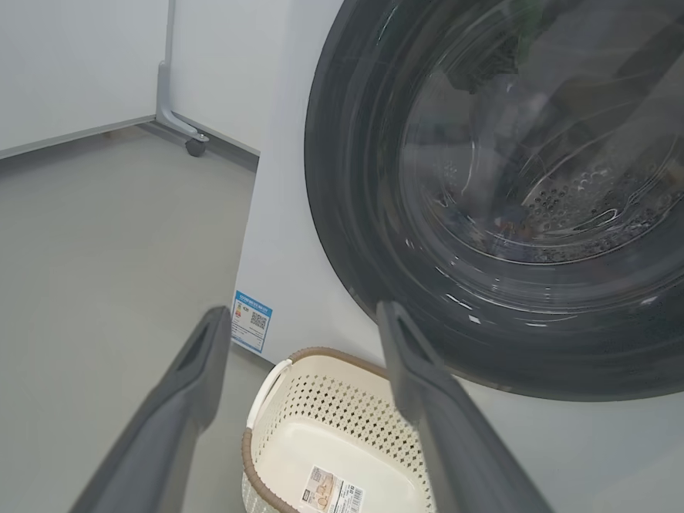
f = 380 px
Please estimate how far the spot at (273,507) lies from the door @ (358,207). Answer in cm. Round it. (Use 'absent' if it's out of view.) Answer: 33 cm
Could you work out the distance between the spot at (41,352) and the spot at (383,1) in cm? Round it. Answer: 56 cm
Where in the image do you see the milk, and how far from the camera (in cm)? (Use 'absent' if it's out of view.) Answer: absent
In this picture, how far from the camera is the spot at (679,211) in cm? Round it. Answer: 38 cm
